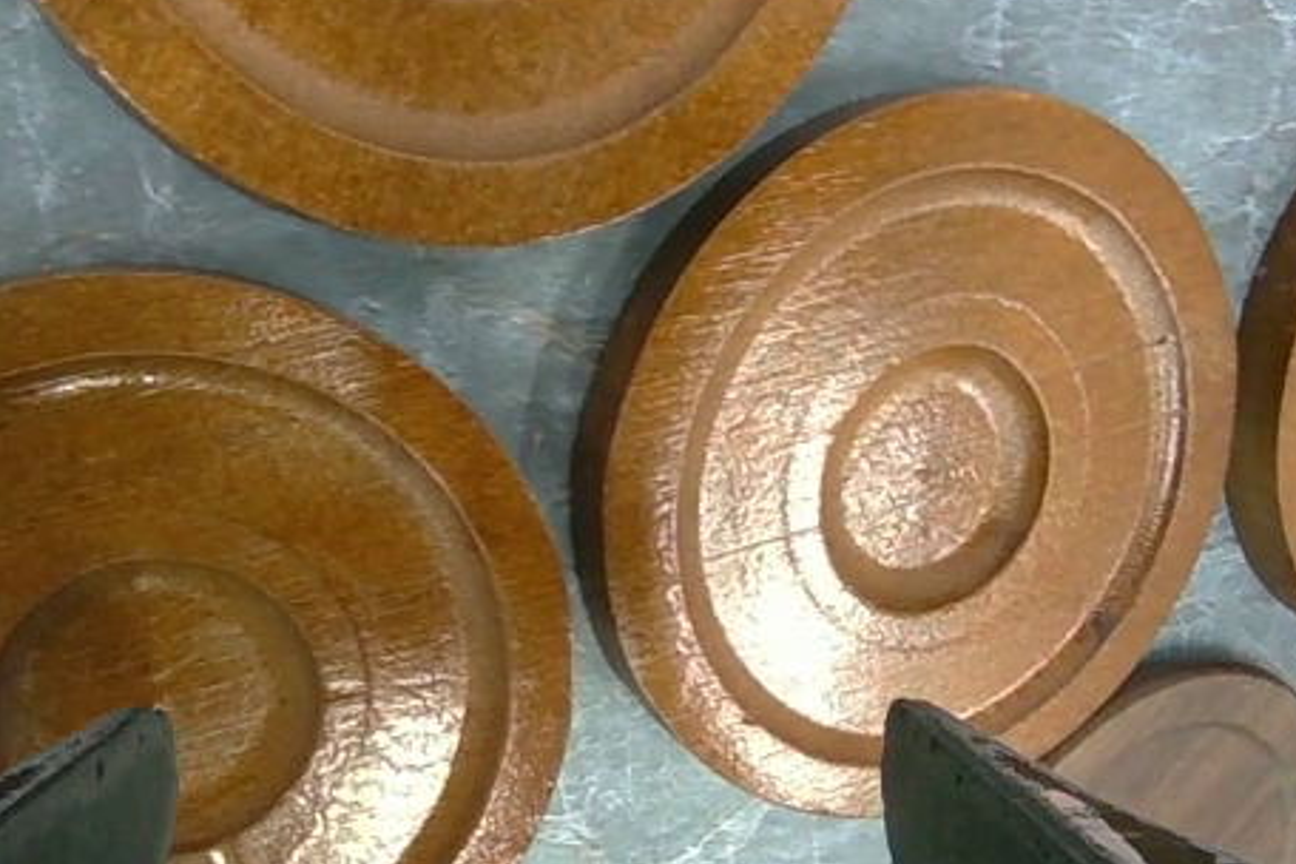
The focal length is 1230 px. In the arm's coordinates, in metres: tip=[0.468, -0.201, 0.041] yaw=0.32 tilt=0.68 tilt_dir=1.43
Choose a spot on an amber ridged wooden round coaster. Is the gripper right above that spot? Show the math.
Amber ridged wooden round coaster: pixel (129, 493)
Going straight down, the gripper lands at: (477, 678)
Gap right in the picture ≈ -0.042 m
Gap up in the picture ≈ 0.029 m
Picture right, in the arm's axes = (cos(yaw), sin(yaw)) = (cos(0.32), sin(0.32)) = (0.949, 0.315)
Picture up, in the arm's axes = (-sin(yaw), cos(yaw)) = (-0.315, 0.949)
Move = gap right * picture right + gap up * picture up = -0.042 * (0.949, 0.315) + 0.029 * (-0.315, 0.949) = (-0.049, 0.014) m
Target = tip + move = (0.468, -0.201) + (-0.049, 0.014) = (0.419, -0.187) m
Length of the move = sqrt((-0.049)^2 + 0.014^2) = 0.051 m
Lined up (within 0.02 m)? 0.051 >= 0.02, so no
